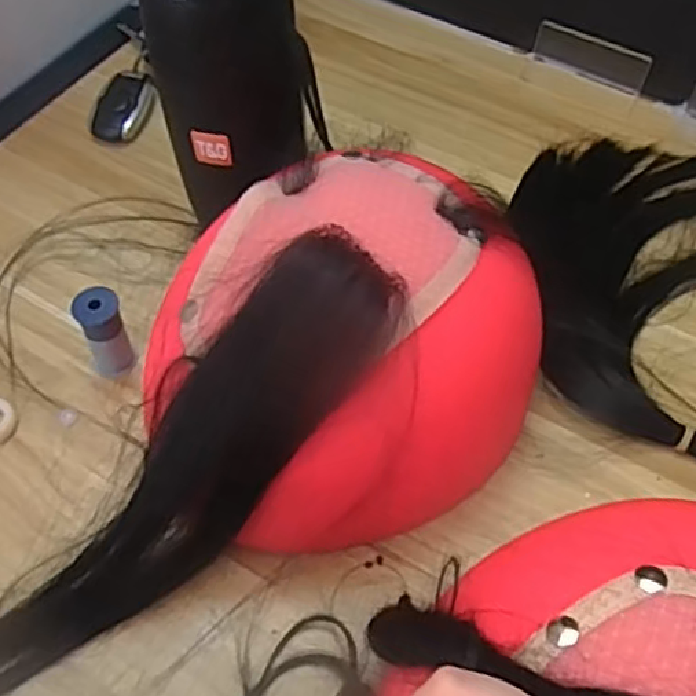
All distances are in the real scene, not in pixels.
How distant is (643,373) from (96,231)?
32.0 cm

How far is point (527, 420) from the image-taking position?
0.397 meters

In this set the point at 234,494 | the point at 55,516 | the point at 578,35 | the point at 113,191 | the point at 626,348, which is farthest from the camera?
the point at 578,35

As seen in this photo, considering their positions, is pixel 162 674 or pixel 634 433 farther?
pixel 634 433

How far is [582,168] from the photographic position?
503 millimetres

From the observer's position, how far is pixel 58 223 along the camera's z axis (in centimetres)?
46.1

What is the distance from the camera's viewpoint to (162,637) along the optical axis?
33.7 cm

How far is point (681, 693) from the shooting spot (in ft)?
0.717

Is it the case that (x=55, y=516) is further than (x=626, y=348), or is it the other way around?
(x=626, y=348)

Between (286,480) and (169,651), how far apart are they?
9.8cm

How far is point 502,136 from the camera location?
51.7 centimetres

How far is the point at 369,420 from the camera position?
11.39 inches

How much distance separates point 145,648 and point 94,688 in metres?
0.024

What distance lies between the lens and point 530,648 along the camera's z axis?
0.236 metres

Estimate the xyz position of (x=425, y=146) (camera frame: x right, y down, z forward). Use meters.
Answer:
(0.051, -0.131, 0.500)

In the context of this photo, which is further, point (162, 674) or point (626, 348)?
point (626, 348)

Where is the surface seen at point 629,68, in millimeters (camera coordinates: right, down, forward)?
(196, -194, 532)

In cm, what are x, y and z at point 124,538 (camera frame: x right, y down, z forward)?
(-8.9, 7.5, 31.5)

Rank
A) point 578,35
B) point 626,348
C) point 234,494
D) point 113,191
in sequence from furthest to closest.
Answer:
point 578,35, point 113,191, point 626,348, point 234,494

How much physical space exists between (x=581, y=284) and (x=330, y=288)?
0.212m

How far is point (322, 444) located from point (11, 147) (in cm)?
33.6

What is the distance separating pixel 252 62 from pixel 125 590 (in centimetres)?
23.1

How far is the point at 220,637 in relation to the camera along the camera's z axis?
338 millimetres
